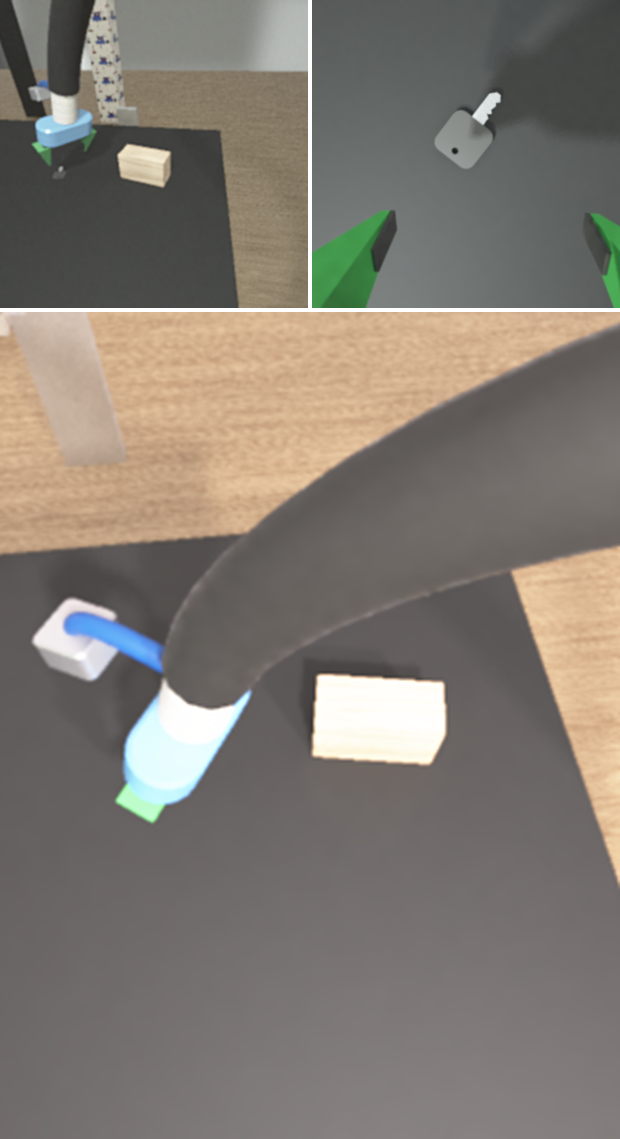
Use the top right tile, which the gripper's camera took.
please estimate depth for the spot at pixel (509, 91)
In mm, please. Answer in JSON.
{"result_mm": 169}

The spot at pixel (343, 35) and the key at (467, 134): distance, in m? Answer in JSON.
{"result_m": 0.091}

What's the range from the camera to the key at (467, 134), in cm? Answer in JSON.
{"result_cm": 17.1}

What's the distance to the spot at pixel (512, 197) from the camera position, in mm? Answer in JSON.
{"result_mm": 176}

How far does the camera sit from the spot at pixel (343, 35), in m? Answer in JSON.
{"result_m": 0.176}

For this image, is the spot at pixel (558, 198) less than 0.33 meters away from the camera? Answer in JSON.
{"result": true}

